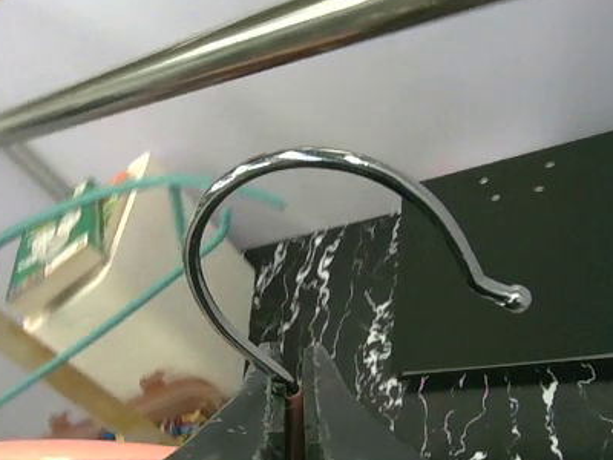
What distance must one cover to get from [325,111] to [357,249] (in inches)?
8.82

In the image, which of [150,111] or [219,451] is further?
[150,111]

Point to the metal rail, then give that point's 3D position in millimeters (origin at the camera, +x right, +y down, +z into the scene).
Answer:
(344, 14), at (6, -32, 91)

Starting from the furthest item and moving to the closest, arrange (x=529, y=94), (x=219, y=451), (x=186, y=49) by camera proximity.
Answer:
(x=529, y=94)
(x=186, y=49)
(x=219, y=451)

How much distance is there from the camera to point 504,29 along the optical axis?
69.5 cm

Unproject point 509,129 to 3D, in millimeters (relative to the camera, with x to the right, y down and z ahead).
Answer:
(263, -129, 791)

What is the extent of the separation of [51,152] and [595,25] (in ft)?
2.725

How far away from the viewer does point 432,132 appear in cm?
82.2

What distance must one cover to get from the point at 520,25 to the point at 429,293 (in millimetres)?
323

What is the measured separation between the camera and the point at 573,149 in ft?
2.411

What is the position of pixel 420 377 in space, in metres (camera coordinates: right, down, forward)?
(0.137, 0.178, 0.709)

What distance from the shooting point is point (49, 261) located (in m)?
0.729

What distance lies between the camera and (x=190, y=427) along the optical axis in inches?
31.27

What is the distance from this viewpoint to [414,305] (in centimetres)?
74.6

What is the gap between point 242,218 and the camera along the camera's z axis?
1.051m

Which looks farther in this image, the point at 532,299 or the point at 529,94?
the point at 529,94

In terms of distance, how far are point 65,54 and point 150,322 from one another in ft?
1.331

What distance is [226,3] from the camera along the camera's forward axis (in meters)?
0.752
